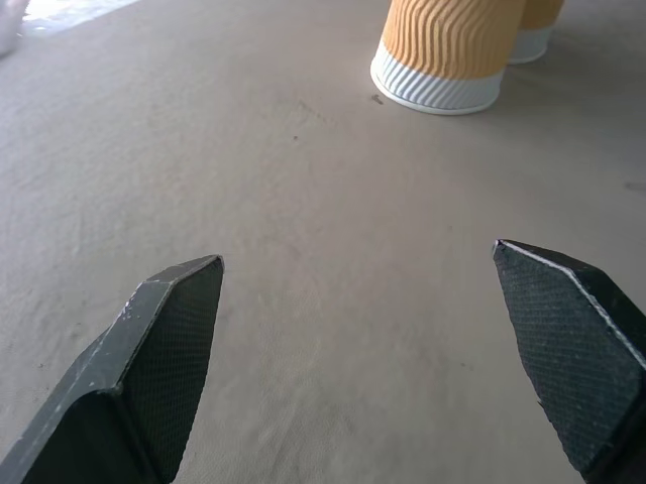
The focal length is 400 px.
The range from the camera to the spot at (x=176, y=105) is 19.6cm.
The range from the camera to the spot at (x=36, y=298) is 12.8cm.
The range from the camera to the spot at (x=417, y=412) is 11.4cm.
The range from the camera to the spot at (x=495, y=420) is 11.3cm.
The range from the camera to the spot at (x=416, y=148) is 18.9cm.
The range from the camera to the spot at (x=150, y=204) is 15.6cm.
